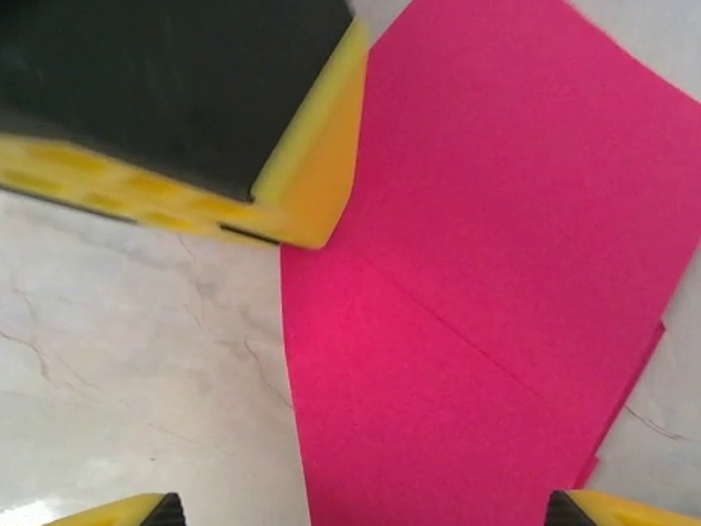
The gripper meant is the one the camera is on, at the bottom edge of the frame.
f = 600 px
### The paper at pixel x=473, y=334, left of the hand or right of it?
Right.

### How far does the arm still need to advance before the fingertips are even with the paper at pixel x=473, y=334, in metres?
0.06 meters.

